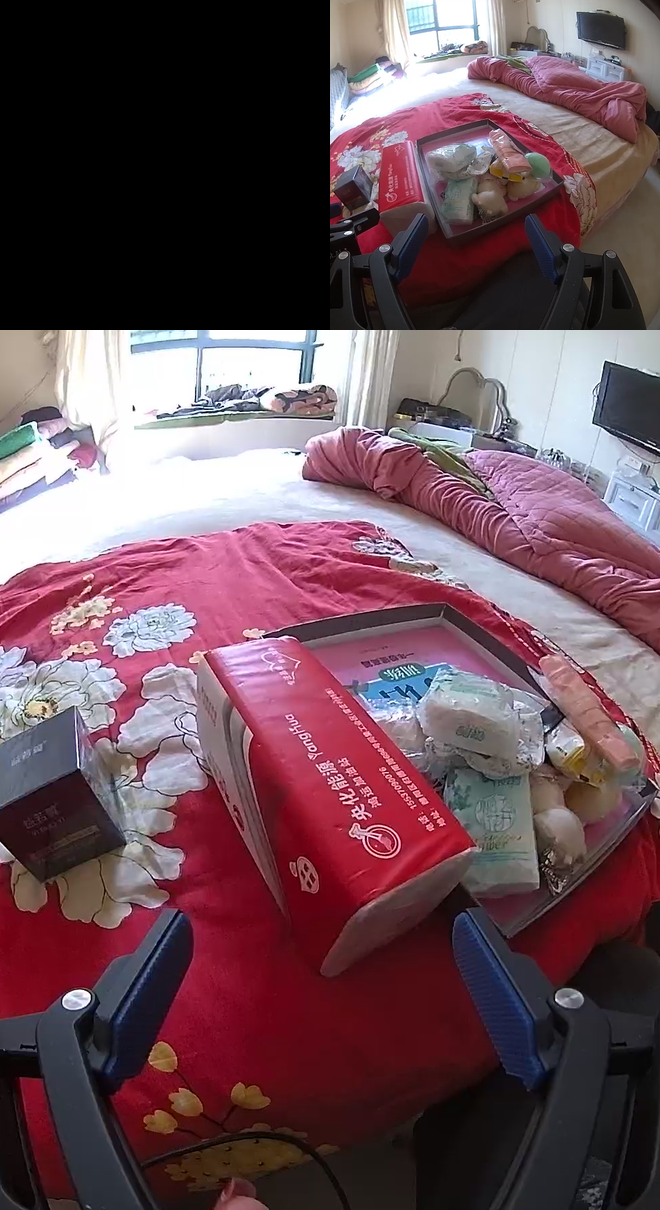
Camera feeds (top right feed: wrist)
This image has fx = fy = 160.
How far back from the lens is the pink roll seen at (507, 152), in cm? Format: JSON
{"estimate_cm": 23.8}
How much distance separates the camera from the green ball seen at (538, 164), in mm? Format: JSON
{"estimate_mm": 254}
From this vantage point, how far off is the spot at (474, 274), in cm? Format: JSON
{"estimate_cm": 19.0}
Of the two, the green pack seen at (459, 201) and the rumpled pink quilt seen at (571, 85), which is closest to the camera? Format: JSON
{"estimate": "green pack"}
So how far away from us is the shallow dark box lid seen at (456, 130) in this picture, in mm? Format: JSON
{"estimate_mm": 432}
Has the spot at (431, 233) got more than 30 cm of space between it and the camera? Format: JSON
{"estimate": false}
